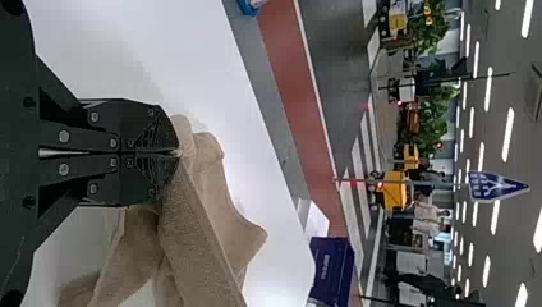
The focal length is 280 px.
Question: Estimate the distance between the camera and point <382, 47>. Answer in centimeters. Digits only.
Answer: 759

Question: Distance, point <509, 119> to point <399, 241> in centimeters? Digits only.
Answer: 440

Question: Check: point <509, 119> nearer than 200 cm to camera?
Answer: No

Question: Not the pixel distance, the real one: how far is point <430, 243> from point <490, 239> in centimeters? Digits only.
Answer: 185

Question: Which of these two is further from the camera: point <278, 72>, point <490, 239>?
Answer: point <490, 239>

